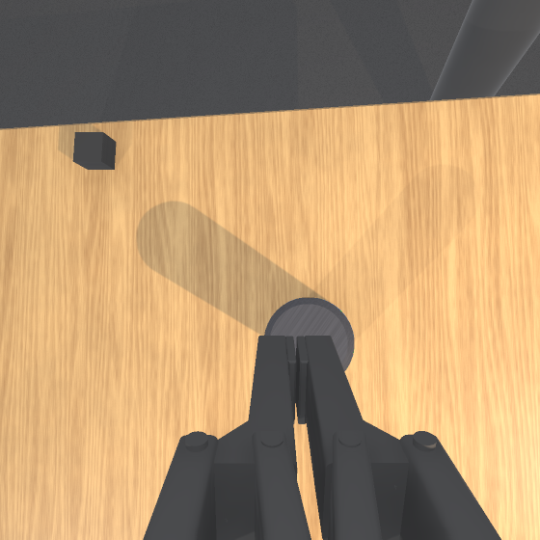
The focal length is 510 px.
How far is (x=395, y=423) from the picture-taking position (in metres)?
0.411

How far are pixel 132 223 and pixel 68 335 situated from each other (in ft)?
0.378

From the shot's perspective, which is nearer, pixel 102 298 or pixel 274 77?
pixel 102 298

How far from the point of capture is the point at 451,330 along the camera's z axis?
0.410 meters

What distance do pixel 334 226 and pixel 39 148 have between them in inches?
11.16

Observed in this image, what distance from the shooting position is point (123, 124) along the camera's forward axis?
46.3 cm

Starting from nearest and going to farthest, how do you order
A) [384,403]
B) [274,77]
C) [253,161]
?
1. [384,403]
2. [253,161]
3. [274,77]

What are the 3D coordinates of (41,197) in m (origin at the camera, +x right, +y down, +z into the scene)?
(-0.211, -0.067, 0.469)

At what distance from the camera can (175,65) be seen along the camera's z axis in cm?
122.4

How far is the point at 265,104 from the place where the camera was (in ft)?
3.890

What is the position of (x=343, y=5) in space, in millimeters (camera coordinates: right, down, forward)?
(171, -614, 1178)

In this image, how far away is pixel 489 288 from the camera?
409 millimetres

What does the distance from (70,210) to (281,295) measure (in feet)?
0.683

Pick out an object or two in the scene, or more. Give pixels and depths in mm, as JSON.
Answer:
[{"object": "can", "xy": [314, 323], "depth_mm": 293}, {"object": "block", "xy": [94, 150], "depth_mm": 437}]

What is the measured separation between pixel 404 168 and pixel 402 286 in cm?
9.9

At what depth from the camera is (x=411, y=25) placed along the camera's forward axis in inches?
45.40

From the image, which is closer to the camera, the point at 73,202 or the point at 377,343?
the point at 377,343

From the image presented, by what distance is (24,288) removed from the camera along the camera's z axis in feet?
1.523
